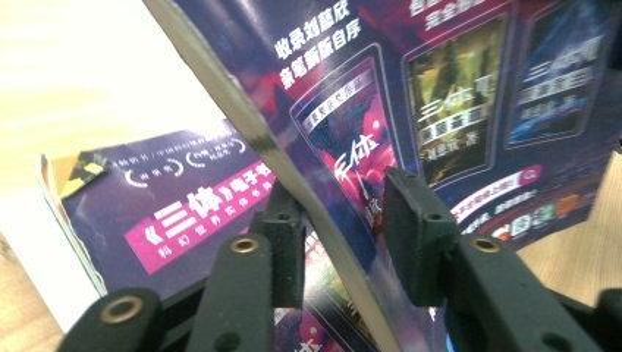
Along the viewing direction, how far away is the surface at (28,43), in mm? Return JSON.
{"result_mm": 263}

Depth estimate for the surface at (103,46), please. In mm, please. Return JSON.
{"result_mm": 289}

Estimate the distance from the camera to the surface at (279,206). In mm, please. Return JSON.
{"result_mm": 83}

Between the surface at (370,77) and the surface at (24,238), which is further from where the shot was taken? Return JSON.
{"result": "surface at (24,238)"}

Please verify whether the lens is less than 110 mm from the surface at (266,69). Return JSON.
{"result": true}

